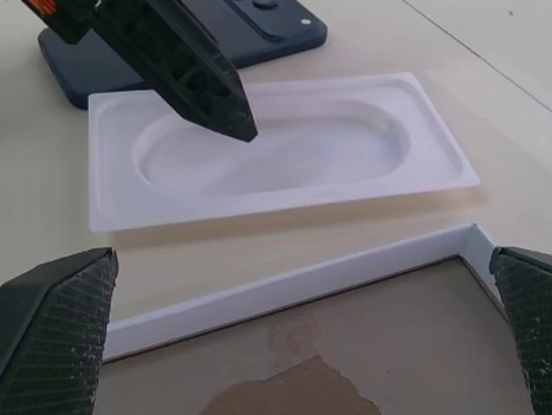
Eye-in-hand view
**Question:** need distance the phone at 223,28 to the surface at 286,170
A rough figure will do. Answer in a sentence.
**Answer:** Measured point to point, the phone at 223,28 and the surface at 286,170 are 12 cm apart.

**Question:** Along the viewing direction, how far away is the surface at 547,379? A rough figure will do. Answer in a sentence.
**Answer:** The surface at 547,379 lies at roughly 8 cm from the camera.

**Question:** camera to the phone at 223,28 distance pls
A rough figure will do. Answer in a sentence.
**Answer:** In this image, the depth of the phone at 223,28 is roughly 33 cm.

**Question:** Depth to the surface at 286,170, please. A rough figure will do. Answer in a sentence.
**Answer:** In camera coordinates, the surface at 286,170 has a depth of 26 cm.

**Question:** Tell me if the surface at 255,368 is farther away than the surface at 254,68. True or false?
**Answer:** false

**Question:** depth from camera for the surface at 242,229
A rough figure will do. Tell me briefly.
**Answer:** The depth at the surface at 242,229 is 24 cm.

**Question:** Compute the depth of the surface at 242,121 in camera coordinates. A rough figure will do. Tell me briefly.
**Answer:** The depth of the surface at 242,121 is 25 cm.

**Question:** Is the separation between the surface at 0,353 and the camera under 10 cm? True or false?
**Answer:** true

